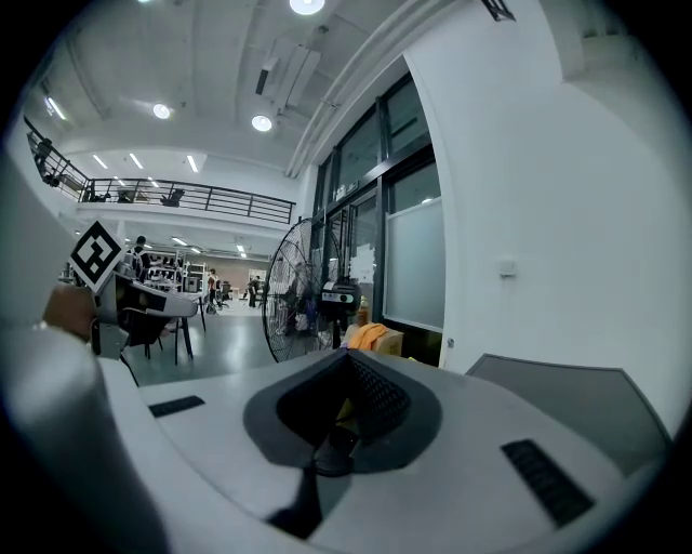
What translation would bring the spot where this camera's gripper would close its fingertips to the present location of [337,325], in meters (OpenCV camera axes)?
(-0.047, 0.236, 0.720)

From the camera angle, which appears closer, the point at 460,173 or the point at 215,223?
the point at 460,173

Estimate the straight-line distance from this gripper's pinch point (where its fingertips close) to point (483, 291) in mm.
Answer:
1036

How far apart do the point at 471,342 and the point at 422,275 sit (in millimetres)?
838

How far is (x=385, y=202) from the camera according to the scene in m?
2.041

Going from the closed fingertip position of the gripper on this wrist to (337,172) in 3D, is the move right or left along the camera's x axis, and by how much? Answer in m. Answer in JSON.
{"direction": "left", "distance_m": 0.252}

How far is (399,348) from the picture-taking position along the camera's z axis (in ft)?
4.554

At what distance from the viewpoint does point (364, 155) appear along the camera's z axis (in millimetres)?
2781

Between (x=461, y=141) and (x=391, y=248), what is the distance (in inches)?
51.21

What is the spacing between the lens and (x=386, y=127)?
7.418ft

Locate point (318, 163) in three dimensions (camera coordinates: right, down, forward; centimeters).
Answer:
(-93.8, -331.4, 460.3)

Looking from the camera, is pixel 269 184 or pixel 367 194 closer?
pixel 367 194

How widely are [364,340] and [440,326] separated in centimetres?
69.1

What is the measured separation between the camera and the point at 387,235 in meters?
2.006

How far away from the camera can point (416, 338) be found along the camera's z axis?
1.587 m

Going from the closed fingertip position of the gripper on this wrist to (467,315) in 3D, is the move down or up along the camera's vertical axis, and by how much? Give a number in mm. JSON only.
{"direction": "down", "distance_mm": 224}

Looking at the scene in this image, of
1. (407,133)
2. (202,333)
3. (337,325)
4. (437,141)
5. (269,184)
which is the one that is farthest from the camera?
(269,184)

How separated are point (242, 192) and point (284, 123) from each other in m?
2.531

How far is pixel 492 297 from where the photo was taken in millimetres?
735

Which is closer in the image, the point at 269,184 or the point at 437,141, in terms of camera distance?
the point at 437,141

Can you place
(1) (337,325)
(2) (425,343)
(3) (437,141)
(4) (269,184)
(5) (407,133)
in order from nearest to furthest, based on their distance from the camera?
(1) (337,325) < (3) (437,141) < (2) (425,343) < (5) (407,133) < (4) (269,184)

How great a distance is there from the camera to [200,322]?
10.134ft

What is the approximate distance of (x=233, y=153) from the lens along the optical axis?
4.177m

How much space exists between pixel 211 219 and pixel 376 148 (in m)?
4.797

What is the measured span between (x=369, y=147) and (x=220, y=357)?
424.5cm

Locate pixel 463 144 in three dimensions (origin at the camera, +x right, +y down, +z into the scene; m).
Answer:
(0.824, -0.897, 0.860)

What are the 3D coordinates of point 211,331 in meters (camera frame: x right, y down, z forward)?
(-2.827, 1.285, 2.693)
